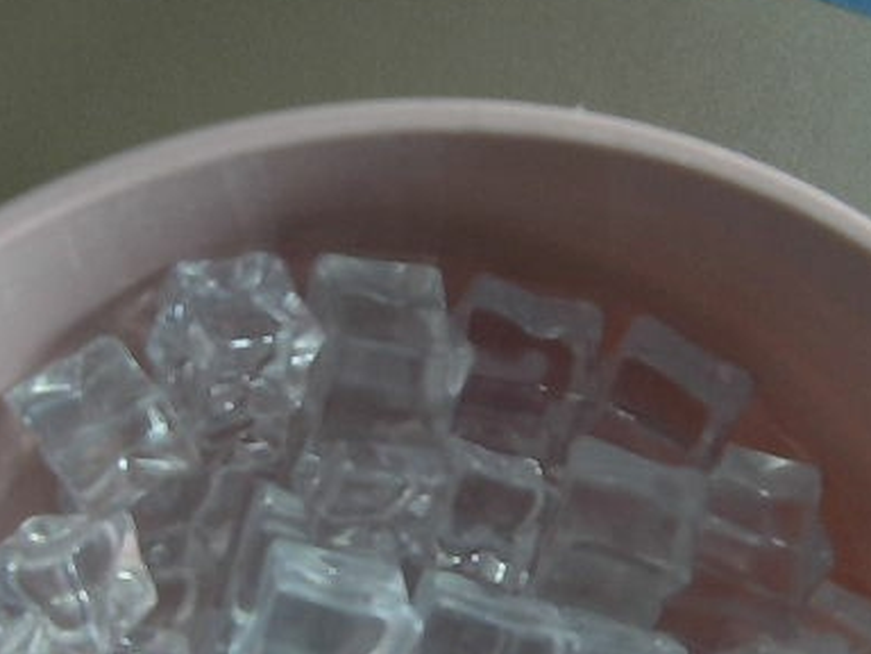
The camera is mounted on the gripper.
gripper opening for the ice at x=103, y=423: 2.0 centimeters
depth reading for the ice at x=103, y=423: 15.7 centimeters
